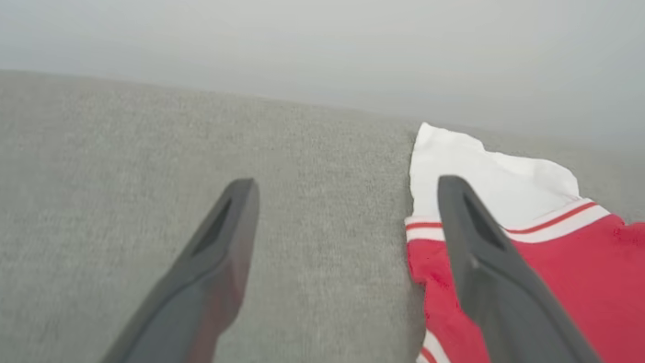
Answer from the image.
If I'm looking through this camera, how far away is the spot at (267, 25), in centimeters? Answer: Approx. 49.8 cm
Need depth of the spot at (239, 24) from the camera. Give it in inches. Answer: Approx. 19.5 in
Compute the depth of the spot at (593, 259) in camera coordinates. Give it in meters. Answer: Approx. 0.300 m
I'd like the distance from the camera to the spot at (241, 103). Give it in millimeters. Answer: Approx. 371 mm
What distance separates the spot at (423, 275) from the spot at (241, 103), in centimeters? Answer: Approx. 20.5 cm
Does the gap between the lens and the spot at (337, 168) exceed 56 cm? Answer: No
